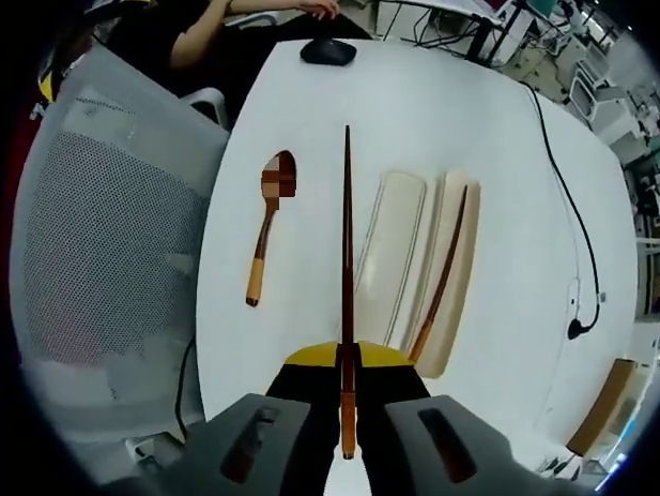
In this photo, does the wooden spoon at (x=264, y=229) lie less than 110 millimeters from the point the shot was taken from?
no
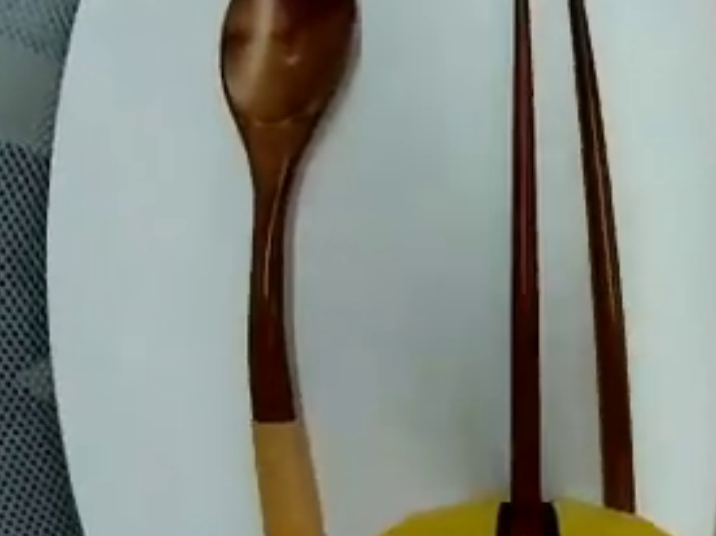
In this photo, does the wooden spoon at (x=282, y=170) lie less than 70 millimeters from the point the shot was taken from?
no
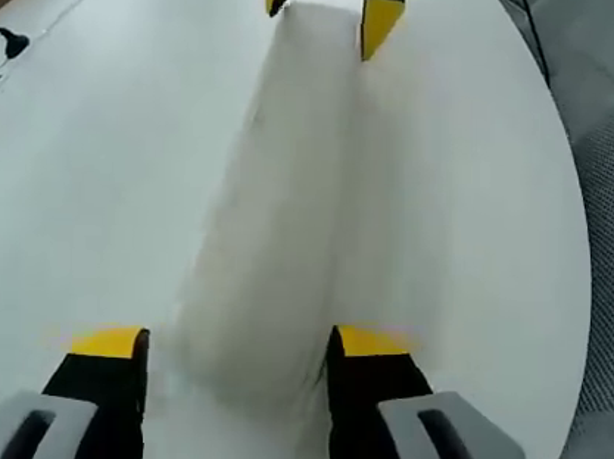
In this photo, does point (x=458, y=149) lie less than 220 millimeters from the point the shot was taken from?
yes
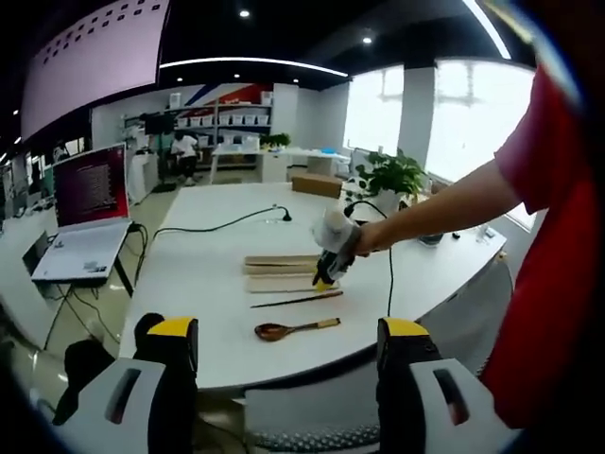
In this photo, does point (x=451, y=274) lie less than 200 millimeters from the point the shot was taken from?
no
